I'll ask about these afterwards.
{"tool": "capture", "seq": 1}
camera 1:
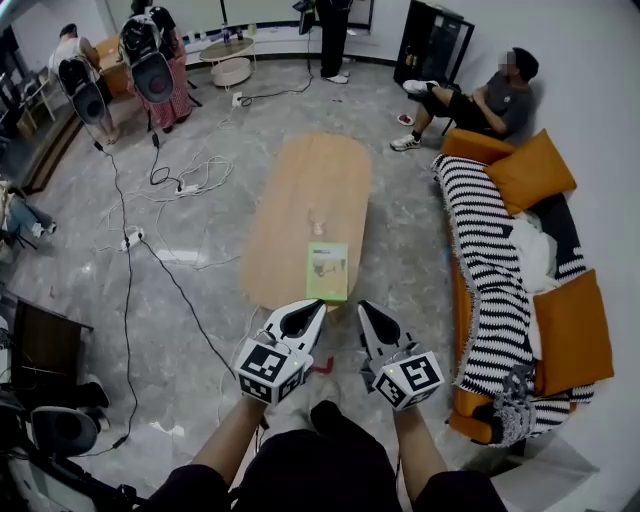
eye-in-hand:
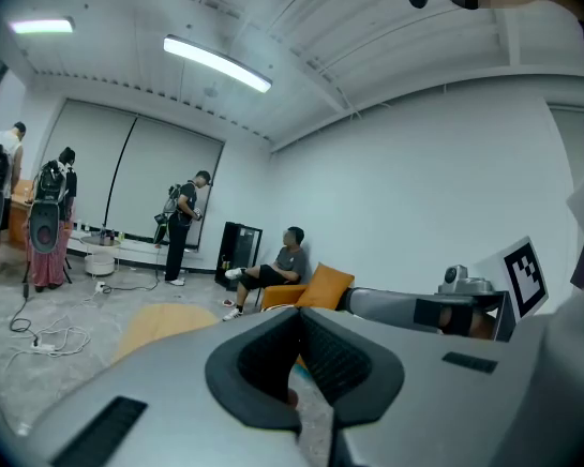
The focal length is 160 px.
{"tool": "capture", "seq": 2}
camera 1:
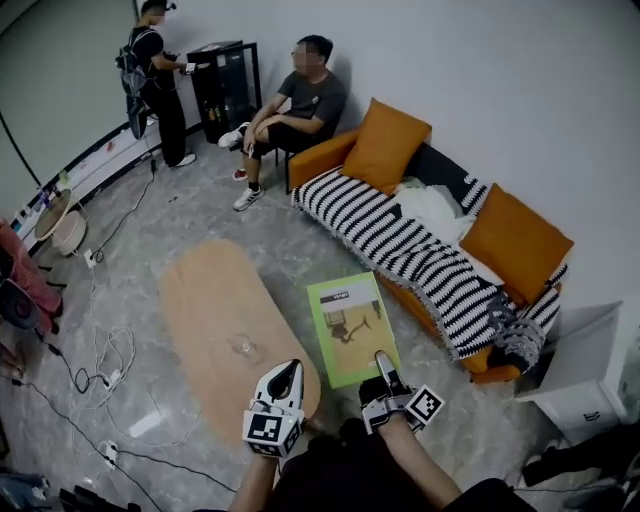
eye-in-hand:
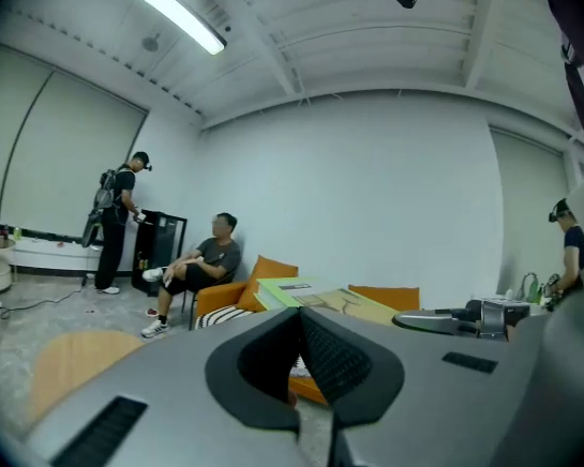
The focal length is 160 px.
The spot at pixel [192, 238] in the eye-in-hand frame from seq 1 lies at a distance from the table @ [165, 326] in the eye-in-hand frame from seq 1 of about 2.5 m.
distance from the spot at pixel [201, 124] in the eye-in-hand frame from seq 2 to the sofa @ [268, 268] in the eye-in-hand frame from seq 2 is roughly 3.0 m
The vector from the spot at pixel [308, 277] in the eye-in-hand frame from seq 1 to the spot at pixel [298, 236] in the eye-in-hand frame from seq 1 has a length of 0.6 m.
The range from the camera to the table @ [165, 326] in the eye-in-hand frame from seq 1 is 0.7 m.
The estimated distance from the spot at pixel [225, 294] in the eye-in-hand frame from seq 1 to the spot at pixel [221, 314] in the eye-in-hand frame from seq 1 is 0.6 m.
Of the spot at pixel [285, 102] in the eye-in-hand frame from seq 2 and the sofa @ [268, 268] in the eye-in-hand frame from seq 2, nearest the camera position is the sofa @ [268, 268] in the eye-in-hand frame from seq 2.
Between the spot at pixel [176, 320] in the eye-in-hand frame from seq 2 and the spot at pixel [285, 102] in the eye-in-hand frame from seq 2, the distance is 2.9 m.
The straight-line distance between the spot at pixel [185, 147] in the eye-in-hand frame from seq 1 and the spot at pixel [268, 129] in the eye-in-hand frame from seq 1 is 1.6 m.
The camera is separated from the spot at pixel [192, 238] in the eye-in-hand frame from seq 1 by 2.8 m.
